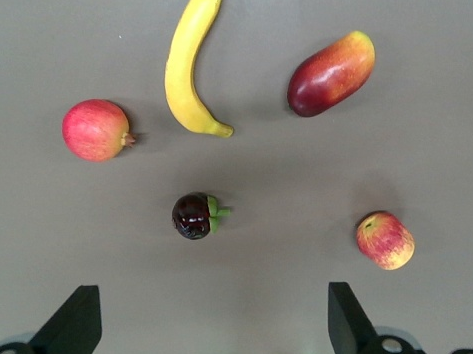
Q: In an unmirrored copy of the camera image, which side of the rounder red fruit near (96, 129) would the yellow banana appear on: left or right?
A: right
Q: For a person facing the camera, which one is on their right, the yellow banana or the rounder red fruit near (96, 129)?
A: the rounder red fruit
Q: Would a person facing the camera see the small dark fruit near (192, 216) to the right of the oblong red-yellow fruit near (330, 74)?
A: yes
Q: In standard image coordinates, where y grows downward, which of the small dark fruit near (192, 216) or the yellow banana has the smaller y value?
A: the yellow banana
Q: A curtain drawn sideways across the camera's view hides the small dark fruit near (192, 216) sooner than the oblong red-yellow fruit near (330, 74). Was it drawn from the right or left?
A: left
